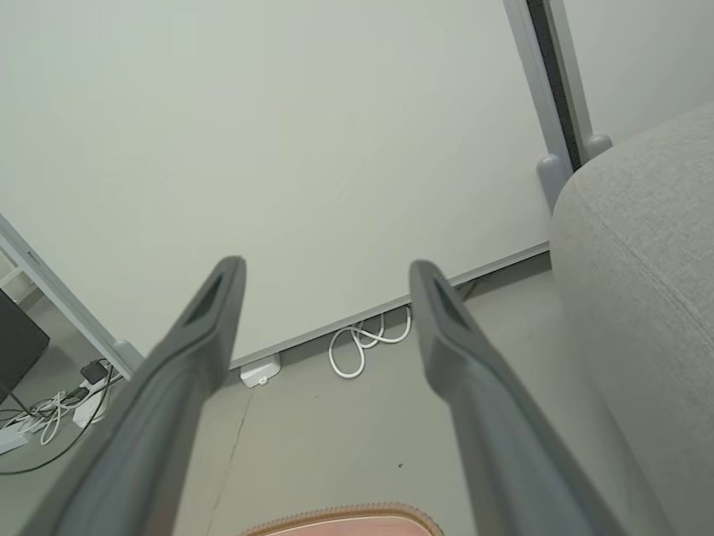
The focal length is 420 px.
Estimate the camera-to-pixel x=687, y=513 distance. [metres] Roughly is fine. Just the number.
0.29
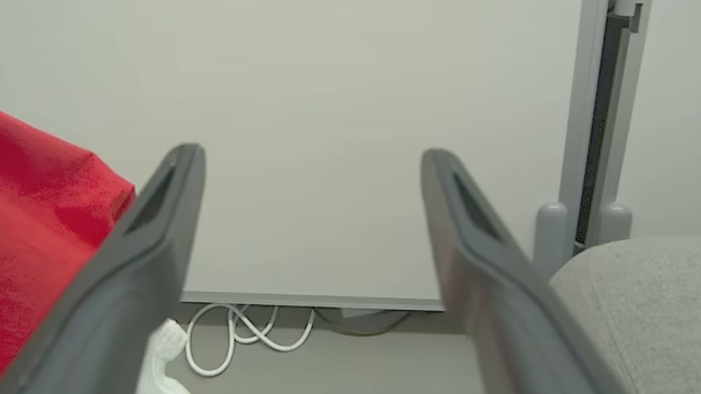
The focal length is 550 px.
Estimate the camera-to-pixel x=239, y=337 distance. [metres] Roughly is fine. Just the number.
0.88
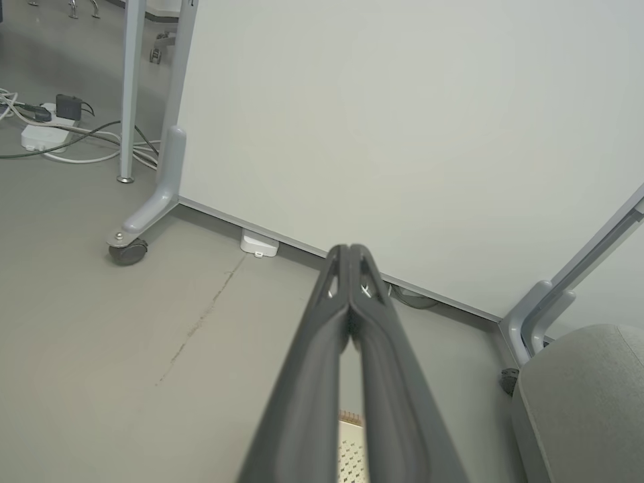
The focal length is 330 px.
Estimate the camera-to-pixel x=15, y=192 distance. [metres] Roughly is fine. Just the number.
0.76
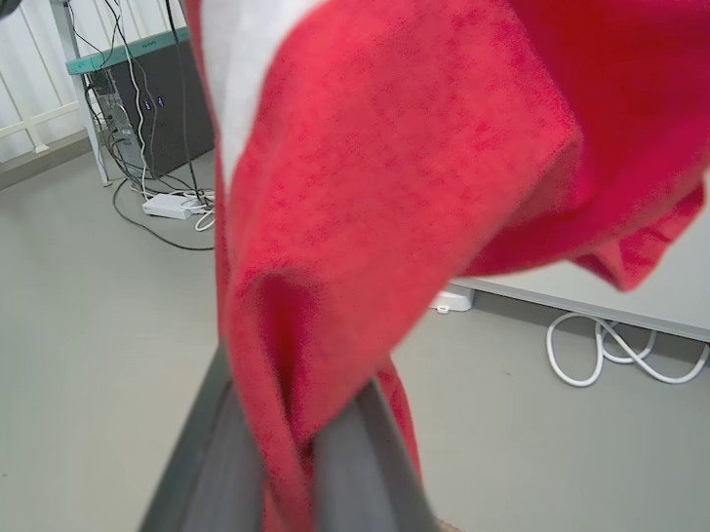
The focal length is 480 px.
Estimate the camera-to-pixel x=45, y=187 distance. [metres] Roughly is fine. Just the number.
2.05
